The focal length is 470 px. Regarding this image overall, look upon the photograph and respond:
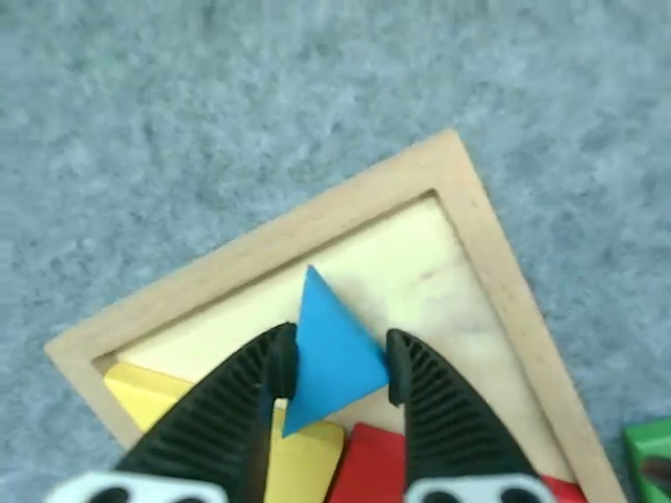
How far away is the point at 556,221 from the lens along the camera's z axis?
0.12 m

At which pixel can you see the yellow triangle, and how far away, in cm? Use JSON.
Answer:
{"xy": [299, 461], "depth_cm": 13.7}

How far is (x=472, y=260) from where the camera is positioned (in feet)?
0.39

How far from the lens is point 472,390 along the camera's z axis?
99 mm

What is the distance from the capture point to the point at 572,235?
11.6 centimetres

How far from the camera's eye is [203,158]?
0.396 ft

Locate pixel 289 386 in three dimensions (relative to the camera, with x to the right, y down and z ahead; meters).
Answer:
(-0.014, 0.031, 0.110)

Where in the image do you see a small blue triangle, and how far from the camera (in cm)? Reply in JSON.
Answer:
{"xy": [330, 351], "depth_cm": 11.1}

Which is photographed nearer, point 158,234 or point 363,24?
point 363,24

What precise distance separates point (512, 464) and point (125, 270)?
0.11m

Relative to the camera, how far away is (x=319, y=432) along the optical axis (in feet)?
0.44

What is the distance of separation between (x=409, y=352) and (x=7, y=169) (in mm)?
118

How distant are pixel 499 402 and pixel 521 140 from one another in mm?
71

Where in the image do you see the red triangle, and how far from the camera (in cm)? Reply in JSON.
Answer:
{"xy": [372, 466], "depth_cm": 13.2}

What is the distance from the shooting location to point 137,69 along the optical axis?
115mm

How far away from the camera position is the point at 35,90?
0.394 ft

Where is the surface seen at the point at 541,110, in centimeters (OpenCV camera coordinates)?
(4.4, -3.2, 10.7)

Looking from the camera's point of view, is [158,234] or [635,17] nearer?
[635,17]

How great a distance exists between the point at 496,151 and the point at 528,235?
0.02 meters
